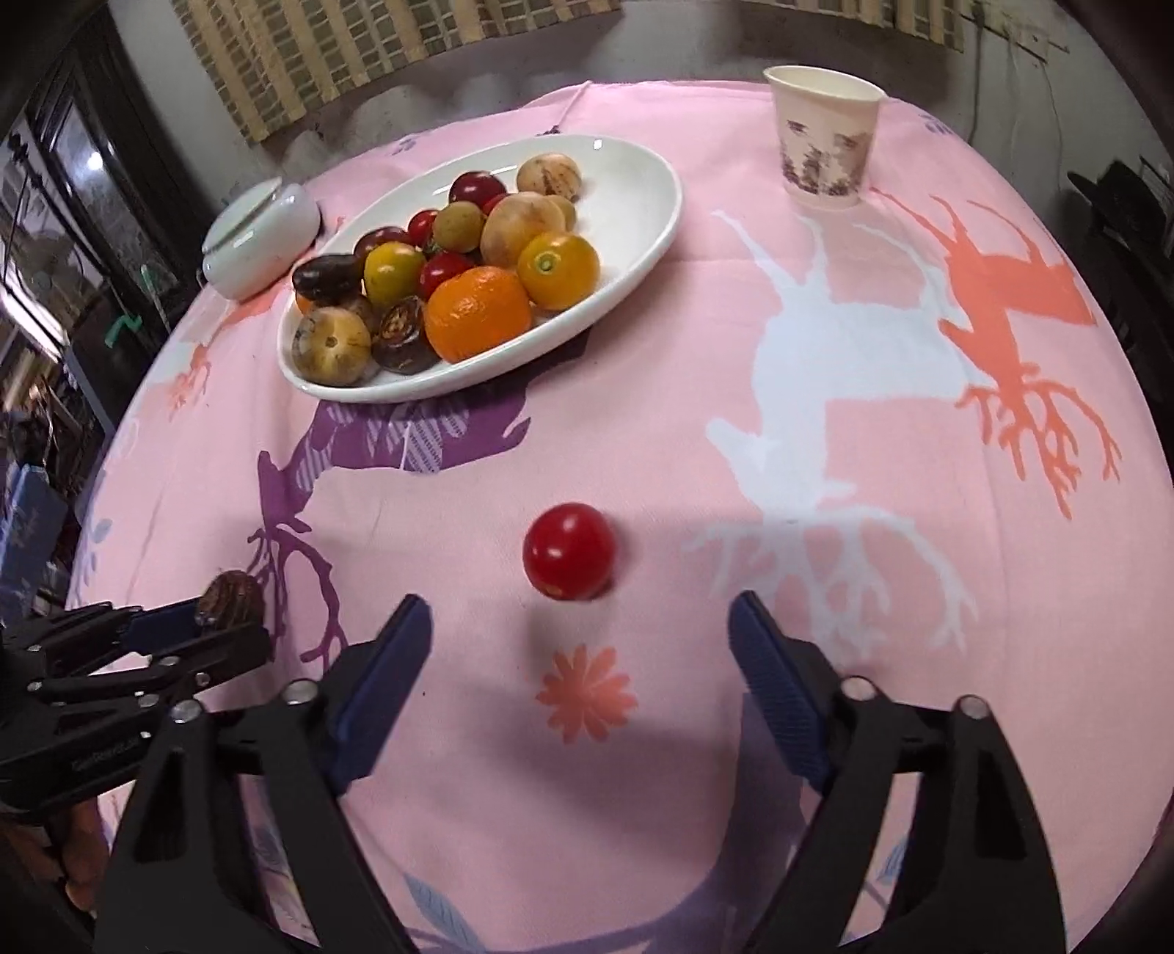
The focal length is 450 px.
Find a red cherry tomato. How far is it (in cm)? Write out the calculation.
Pixel: (569, 551)
Opposite edges: (570, 503), (570, 601)
Apparent size = 601 - 503 = 98 px
Real size ≈ 3.1 cm
Distance = focal length * real size / apparent size = 450 * 3.1 / 98 = 14.2 cm
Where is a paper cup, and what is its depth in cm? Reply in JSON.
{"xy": [826, 129], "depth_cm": 16.3}
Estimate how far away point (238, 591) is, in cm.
13.9
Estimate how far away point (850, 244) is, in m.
0.190
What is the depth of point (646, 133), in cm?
28.1
